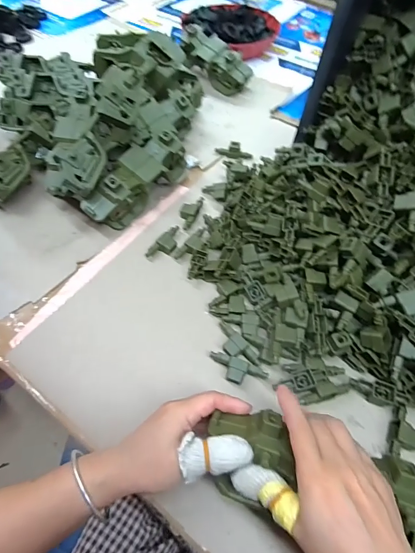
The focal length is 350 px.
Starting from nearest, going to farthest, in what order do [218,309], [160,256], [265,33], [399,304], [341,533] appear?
[341,533], [399,304], [218,309], [160,256], [265,33]

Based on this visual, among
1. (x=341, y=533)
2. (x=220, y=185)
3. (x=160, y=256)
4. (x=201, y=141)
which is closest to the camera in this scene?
(x=341, y=533)

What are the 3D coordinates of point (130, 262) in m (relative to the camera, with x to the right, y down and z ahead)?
(-0.114, -0.022, 0.498)

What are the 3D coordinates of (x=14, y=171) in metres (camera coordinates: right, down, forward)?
(-0.301, -0.164, 0.516)

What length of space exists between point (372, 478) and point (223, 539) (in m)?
0.154

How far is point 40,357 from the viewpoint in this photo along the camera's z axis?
1.353 ft

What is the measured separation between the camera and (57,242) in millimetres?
505

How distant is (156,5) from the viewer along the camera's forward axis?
39.51 inches

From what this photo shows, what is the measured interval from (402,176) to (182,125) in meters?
0.377

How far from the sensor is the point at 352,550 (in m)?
0.238

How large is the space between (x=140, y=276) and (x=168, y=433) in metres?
0.235

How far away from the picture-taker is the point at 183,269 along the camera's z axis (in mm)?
489

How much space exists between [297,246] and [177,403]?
0.798ft

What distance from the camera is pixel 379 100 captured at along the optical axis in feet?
1.482

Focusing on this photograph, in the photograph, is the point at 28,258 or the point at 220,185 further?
the point at 220,185

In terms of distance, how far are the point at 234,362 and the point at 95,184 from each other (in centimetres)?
30.4

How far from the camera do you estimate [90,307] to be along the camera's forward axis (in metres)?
0.456

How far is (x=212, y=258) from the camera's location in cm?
49.3

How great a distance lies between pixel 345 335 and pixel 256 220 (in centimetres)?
18.3

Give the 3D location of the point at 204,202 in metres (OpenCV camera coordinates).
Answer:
(-0.006, -0.121, 0.555)

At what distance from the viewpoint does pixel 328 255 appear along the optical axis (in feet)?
1.377

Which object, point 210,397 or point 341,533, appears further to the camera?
point 210,397

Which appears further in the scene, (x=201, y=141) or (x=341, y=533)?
(x=201, y=141)
